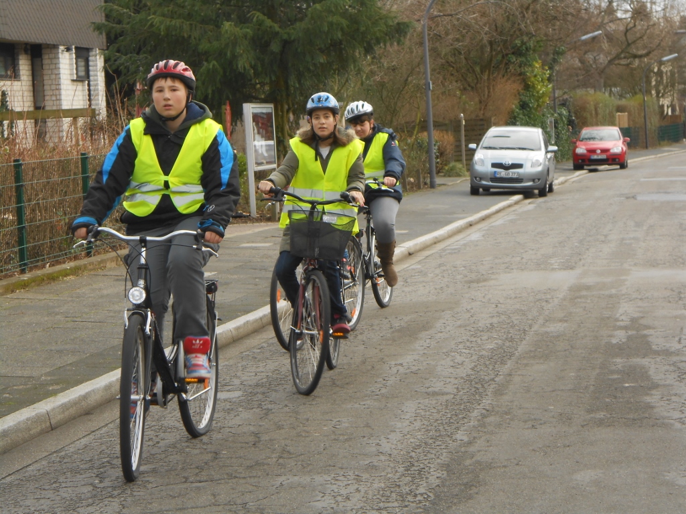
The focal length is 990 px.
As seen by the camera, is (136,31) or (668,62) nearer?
(136,31)

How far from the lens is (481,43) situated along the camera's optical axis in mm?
36219

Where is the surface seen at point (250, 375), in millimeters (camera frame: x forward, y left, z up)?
(6750, 630, -807)

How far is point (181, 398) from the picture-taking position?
4949mm

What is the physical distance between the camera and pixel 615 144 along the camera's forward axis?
3797 centimetres

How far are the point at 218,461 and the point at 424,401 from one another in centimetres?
149

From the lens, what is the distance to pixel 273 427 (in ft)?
17.7

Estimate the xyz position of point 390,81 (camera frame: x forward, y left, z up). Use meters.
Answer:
(27.58, -1.33, 4.88)

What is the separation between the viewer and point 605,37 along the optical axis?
57.2 metres

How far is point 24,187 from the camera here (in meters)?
10.8

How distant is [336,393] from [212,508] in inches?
80.7

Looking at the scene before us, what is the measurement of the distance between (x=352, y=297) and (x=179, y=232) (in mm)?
3473

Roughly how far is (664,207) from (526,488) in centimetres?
1624

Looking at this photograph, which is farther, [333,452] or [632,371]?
[632,371]

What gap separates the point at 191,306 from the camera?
4828 mm

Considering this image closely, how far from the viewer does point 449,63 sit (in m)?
37.2

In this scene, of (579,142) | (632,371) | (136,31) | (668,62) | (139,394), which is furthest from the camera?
(668,62)

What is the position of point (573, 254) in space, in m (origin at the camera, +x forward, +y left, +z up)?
(12.76, -2.95, 0.03)

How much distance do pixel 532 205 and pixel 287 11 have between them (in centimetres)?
776

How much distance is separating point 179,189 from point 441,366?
257 cm

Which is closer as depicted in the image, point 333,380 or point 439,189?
point 333,380

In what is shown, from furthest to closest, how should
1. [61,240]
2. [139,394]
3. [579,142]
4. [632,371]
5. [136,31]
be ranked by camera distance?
[579,142], [136,31], [61,240], [632,371], [139,394]

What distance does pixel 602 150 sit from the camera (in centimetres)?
3766
